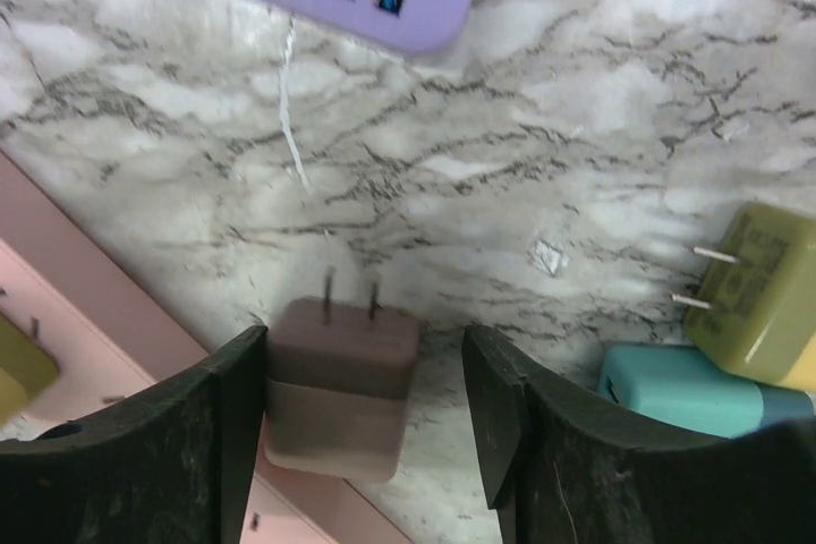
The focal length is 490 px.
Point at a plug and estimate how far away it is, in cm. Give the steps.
Position in the image: (776, 317)
Opposite edges: (762, 380), (805, 215)
Size in the image = sqrt((805 - 762)^2 + (380 - 215)^2) = 171 px
Real size ≈ 4.0 cm
Depth = focal length * real size / size in the image = 490 * 4.0 / 171 = 11.5 cm
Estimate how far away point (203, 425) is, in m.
0.093
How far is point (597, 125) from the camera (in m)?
0.127
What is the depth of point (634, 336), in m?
0.147
